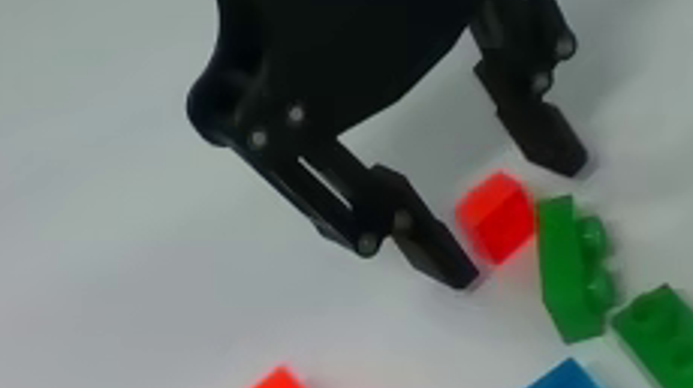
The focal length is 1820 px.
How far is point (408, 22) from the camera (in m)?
0.390
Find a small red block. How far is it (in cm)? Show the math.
Pixel: (492, 215)
Edges: (468, 240), (531, 194)
Size in pixels = sqrt((531 - 468)^2 + (240 - 194)^2) = 78 px
True size: about 1.9 cm
Depth = focal length * true size / size in pixels = 1820 * 1.9 / 78 = 44.3 cm
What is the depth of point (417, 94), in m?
0.497
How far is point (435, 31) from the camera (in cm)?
39.4
